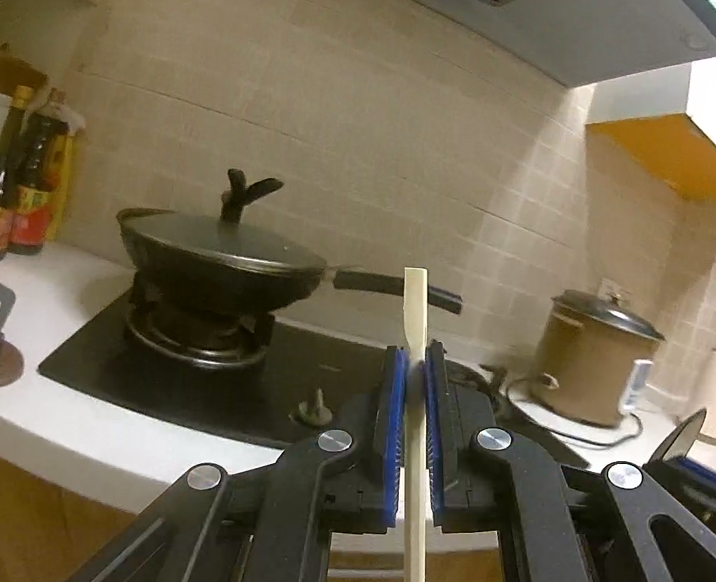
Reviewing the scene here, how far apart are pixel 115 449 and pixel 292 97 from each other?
2.395 feet

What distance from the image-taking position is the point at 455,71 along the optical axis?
0.848 metres

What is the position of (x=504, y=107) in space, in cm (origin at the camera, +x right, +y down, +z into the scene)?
(34.3, -43.8, 89.2)

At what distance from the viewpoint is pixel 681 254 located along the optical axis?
3.522ft

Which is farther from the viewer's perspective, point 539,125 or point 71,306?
point 539,125

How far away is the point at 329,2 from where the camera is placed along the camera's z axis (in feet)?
2.474

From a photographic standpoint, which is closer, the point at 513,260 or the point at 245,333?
the point at 245,333

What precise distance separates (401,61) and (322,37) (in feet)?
0.598

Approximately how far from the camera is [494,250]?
3.187 feet

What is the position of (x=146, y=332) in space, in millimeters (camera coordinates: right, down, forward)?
(-290, 61, 522)

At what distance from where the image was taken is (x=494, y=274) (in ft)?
3.241

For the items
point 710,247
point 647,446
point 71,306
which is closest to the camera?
point 71,306

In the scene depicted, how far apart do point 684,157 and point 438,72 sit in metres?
0.694

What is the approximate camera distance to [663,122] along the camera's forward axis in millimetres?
709

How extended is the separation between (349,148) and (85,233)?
1.993 ft

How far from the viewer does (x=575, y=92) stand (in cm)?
92.0

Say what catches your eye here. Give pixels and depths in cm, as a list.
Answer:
- pale chopstick (416, 309): 14.1 cm

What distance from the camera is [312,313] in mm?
899
